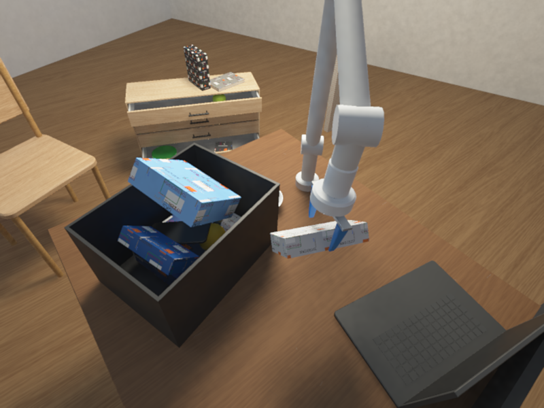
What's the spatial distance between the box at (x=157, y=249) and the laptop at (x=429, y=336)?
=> 65.9 cm.
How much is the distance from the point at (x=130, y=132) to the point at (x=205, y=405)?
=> 226.2 cm.
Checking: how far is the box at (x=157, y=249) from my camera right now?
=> 69.1 cm.
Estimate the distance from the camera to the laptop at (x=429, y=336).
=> 77.1 cm.
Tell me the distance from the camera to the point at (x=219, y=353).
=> 74.5 cm.
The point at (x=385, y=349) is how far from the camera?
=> 74.8 cm.
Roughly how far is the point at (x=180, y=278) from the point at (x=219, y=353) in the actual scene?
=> 23.7 cm.
